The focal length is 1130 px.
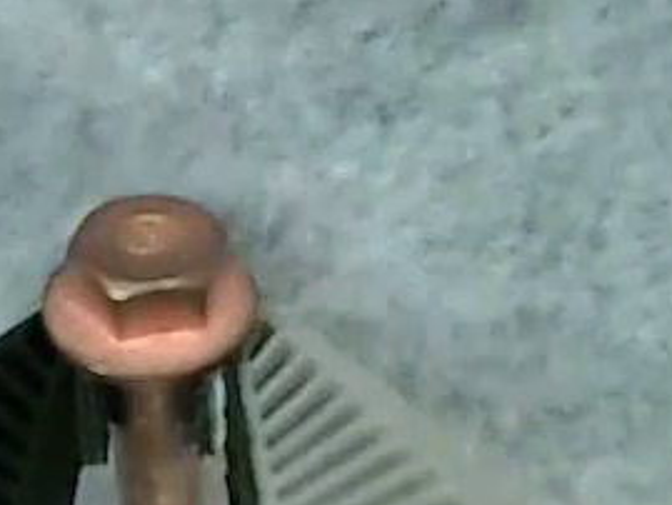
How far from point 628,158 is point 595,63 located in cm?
1.2

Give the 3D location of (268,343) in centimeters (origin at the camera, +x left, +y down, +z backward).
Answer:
(0.7, 0.9, -11.7)

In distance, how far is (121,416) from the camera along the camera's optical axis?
0.120 m

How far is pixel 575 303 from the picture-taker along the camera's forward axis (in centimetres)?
13.2

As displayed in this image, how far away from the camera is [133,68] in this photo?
10.9 centimetres

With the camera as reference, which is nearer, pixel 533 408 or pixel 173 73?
pixel 173 73

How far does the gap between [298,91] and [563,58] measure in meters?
0.026

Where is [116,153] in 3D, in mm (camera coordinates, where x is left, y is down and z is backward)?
(23, -10, -115)

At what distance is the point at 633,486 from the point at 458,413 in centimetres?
2.6

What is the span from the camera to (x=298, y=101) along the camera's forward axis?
113mm

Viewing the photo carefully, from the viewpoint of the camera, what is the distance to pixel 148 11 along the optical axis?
105 millimetres

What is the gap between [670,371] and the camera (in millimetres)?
139

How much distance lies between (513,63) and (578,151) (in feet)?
0.042

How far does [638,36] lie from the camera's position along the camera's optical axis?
11.2cm

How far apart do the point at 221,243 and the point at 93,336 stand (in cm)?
1.7

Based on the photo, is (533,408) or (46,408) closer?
(46,408)

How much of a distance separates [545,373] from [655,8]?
0.047 m

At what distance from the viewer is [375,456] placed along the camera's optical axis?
10.2 cm

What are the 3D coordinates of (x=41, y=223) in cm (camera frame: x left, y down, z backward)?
(3.2, -0.3, -11.9)

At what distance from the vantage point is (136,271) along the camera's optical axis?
11.2 cm
